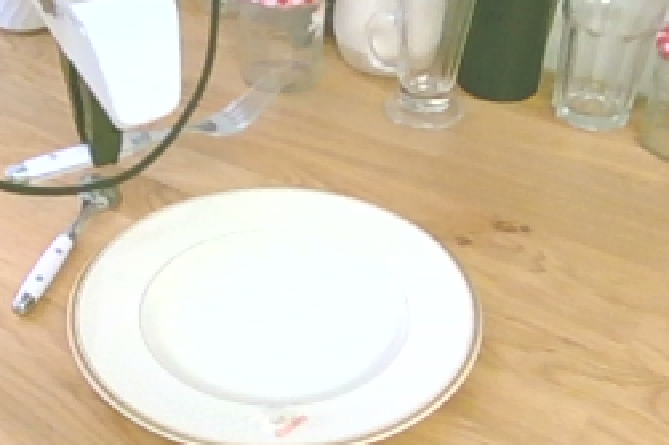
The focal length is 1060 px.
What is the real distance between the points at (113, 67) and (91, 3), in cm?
3.2
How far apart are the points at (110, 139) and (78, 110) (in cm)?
2.7
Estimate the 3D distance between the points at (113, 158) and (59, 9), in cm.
12.5
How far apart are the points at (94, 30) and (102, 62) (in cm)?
1.7
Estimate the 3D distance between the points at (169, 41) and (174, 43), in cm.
0.3
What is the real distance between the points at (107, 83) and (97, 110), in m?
0.112
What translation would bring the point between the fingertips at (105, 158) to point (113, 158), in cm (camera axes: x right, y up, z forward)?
0.6, -0.1, -0.8
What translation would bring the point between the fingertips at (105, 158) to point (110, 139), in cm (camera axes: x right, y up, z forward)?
0.7, 0.9, -2.3
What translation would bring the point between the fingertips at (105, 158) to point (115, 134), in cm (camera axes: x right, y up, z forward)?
1.0, 1.2, -2.5
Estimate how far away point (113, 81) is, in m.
0.527
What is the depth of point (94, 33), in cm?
51.0
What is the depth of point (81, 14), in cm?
51.2
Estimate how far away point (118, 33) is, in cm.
51.5
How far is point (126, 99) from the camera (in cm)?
53.7
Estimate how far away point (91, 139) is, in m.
0.657
